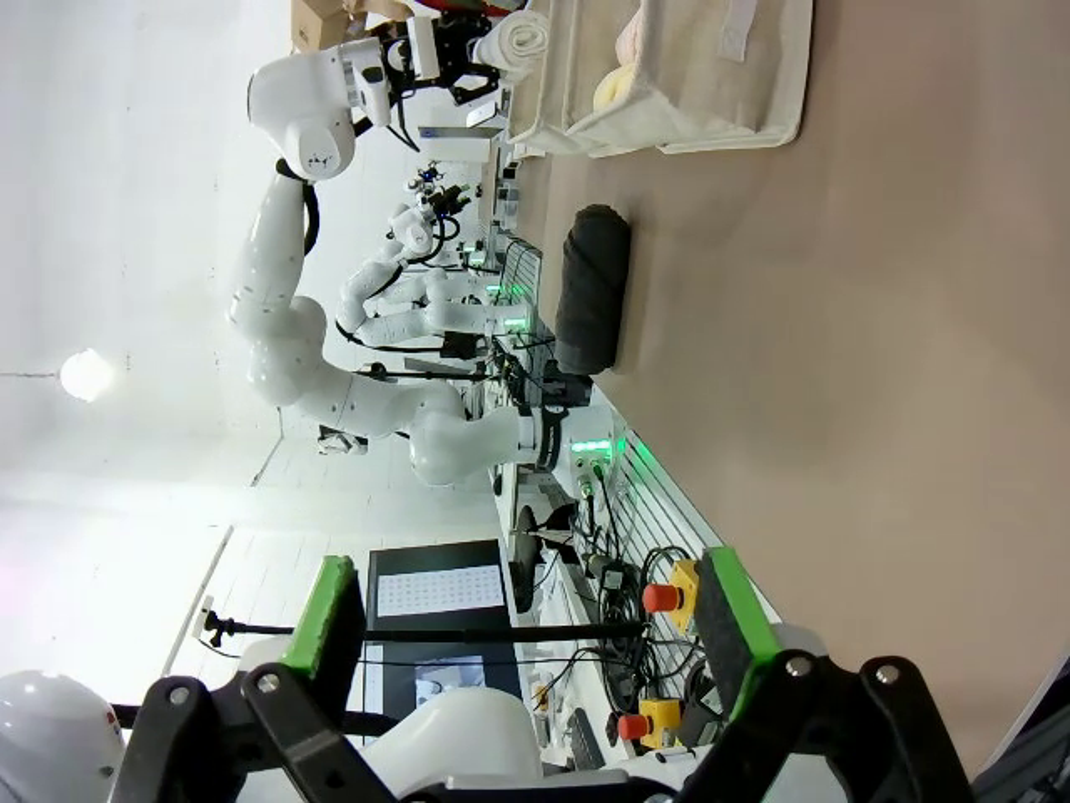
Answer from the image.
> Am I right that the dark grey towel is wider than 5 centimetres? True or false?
True.
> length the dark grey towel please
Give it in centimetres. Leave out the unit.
21.4
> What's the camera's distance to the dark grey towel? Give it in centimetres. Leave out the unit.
72.1
